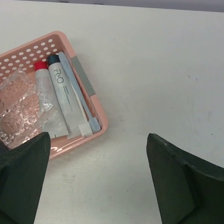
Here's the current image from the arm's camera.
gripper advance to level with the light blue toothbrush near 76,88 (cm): 20.8
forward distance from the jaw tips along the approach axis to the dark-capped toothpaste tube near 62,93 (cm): 20.4
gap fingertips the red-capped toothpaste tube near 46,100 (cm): 21.7
